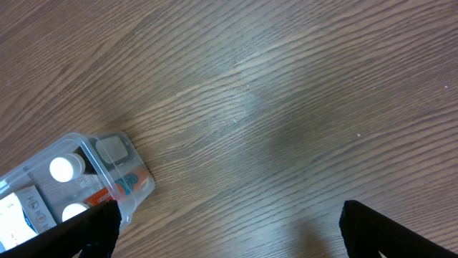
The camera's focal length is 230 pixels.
Is the container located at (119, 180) on the gripper's right or left side? left
